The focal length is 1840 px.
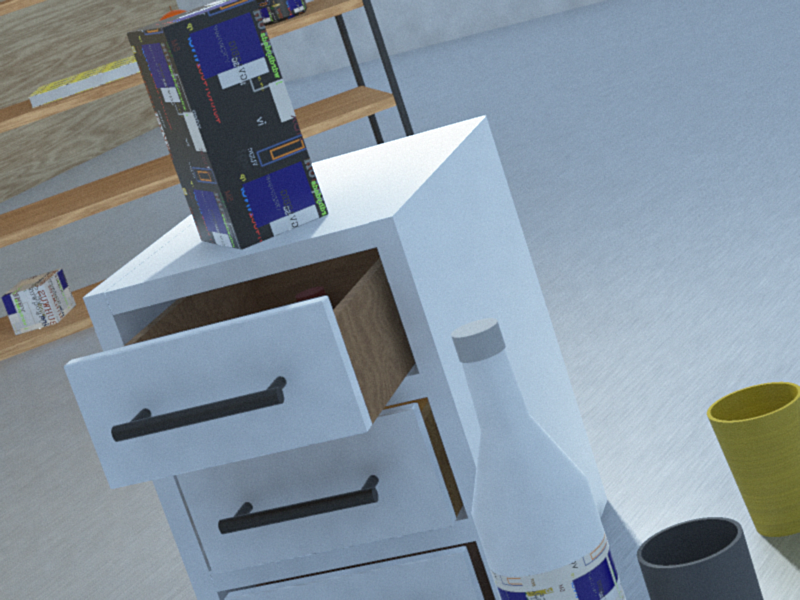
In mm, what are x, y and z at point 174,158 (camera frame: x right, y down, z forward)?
(-168, -106, 1372)

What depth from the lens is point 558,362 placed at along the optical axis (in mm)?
1566

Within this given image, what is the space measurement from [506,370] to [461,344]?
3.2 centimetres

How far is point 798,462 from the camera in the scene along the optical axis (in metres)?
1.41

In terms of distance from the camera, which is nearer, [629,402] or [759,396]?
[759,396]

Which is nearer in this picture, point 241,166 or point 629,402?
point 241,166

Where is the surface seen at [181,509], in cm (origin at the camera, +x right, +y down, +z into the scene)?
(-16.2, 15.5, 136.3)

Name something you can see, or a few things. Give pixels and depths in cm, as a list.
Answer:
- box (228, 123): 129.5 cm
- cup (763, 452): 139.9 cm

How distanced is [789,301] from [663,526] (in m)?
0.54

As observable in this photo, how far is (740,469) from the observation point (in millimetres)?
1417

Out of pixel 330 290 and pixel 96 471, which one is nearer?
pixel 330 290

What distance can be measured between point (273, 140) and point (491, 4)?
4065 mm

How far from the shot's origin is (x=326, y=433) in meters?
1.19

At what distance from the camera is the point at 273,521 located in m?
1.29

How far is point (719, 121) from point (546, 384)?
160.3 cm

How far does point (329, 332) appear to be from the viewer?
117.0cm

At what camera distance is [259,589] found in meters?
1.36

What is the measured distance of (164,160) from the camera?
3.28 metres
